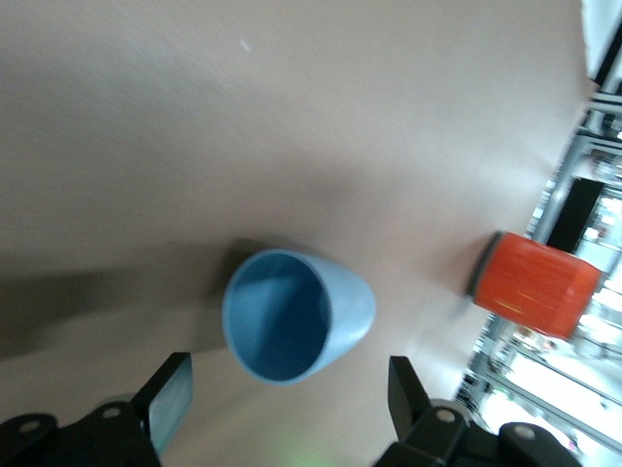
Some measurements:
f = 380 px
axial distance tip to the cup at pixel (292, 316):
118 mm
